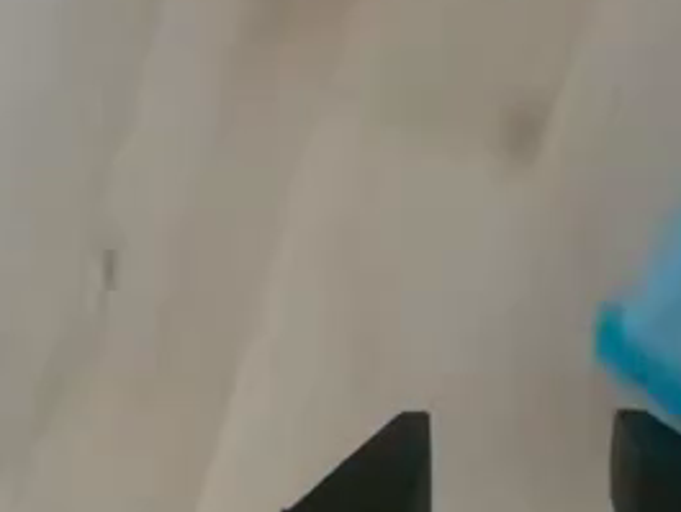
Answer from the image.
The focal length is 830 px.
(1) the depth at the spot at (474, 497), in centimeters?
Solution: Depth: 15.3 centimeters.
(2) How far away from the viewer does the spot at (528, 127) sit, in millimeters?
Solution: About 152 millimeters from the camera.
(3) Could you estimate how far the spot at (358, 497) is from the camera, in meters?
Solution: The camera is 0.078 meters from the spot at (358, 497).
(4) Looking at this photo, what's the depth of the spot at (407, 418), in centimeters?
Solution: It's about 10.3 centimeters away.
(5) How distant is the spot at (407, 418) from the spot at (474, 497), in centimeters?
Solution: Around 5.9 centimeters, point to point.
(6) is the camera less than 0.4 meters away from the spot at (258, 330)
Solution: Yes.
